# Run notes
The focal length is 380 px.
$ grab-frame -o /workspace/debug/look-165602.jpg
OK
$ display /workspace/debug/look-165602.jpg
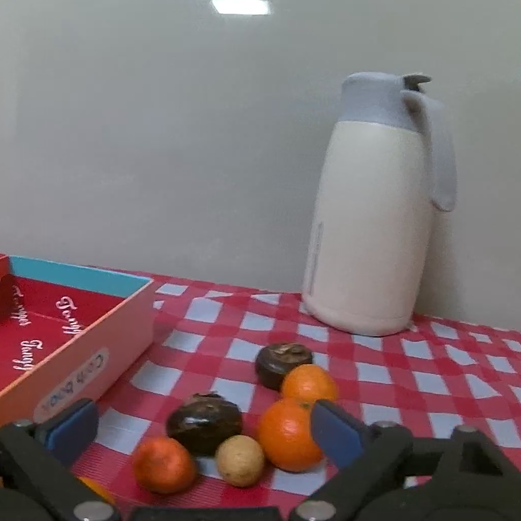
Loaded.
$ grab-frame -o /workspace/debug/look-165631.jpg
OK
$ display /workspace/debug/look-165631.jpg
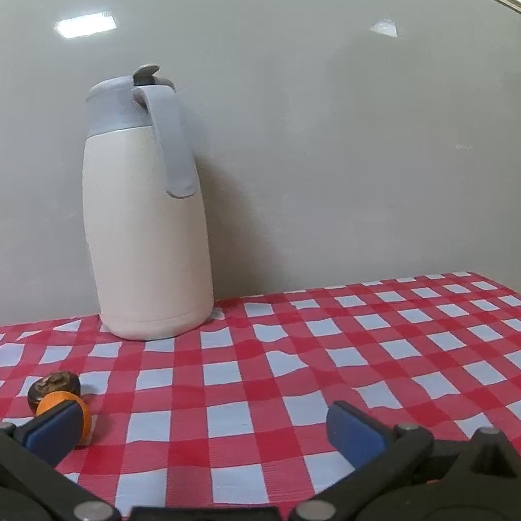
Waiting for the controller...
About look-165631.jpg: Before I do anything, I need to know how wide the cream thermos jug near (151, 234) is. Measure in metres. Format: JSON {"result_m": 0.120}
